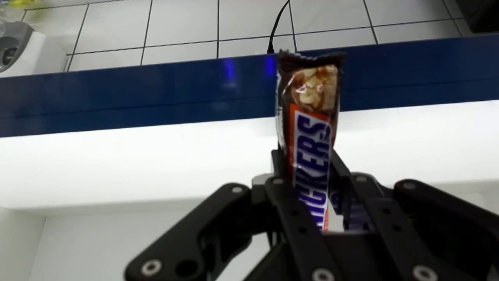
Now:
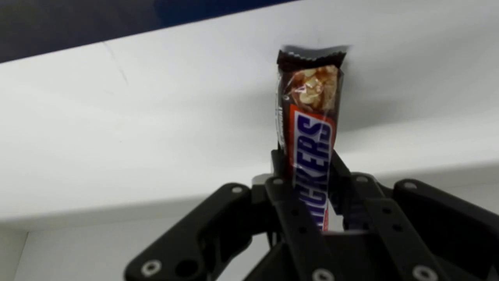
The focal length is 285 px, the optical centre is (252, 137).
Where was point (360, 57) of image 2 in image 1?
hidden
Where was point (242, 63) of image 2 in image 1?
[249, 135]
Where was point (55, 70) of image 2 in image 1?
[147, 132]
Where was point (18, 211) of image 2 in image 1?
[53, 202]
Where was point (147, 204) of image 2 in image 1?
[157, 201]
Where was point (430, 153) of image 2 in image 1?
hidden
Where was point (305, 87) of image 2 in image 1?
moved
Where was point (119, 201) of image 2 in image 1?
[137, 198]
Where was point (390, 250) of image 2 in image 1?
on the gripper
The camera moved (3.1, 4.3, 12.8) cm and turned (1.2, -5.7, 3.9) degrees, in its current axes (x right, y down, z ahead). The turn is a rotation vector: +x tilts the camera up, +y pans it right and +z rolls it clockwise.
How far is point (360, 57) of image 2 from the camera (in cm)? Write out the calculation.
Match in image 1: hidden, so can't triangulate
Depth by eye: about 15.0 cm
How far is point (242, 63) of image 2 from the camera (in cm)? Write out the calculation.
Match in image 1: (249, 135)
Lens distortion: small
With the camera's turn undone = (249, 135) rotated by (-1.2, 5.7, -3.9) degrees = (277, 140)
Parallax in y = 140 - 63 = 77 px
Pixels from centre = 140 - 137 = 3 px
Depth = (focal length * move down - pixels from centre * move ahead) / parallax = (285 * 4.3 - 3 * 12.8) / 77 = (1225.5 - 38.4) / 77 = 1187.1 / 77 = 15.4 cm
